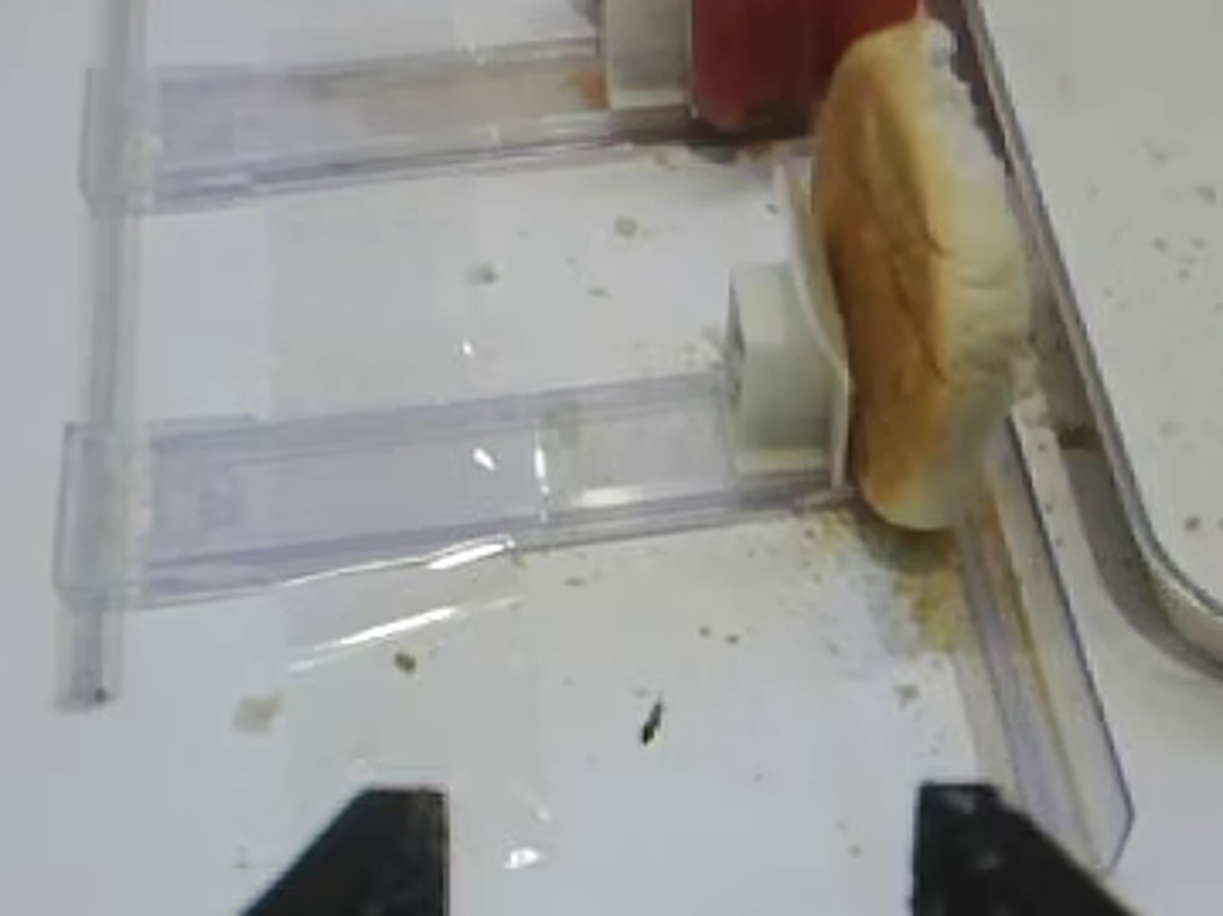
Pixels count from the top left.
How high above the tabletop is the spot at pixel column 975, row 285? 0.079 metres
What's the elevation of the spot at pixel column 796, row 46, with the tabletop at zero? 0.031 metres
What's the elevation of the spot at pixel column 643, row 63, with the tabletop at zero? 0.017 metres
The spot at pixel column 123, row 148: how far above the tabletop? 0.000 metres
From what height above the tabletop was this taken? 0.278 metres
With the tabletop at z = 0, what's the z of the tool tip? 0.160 metres
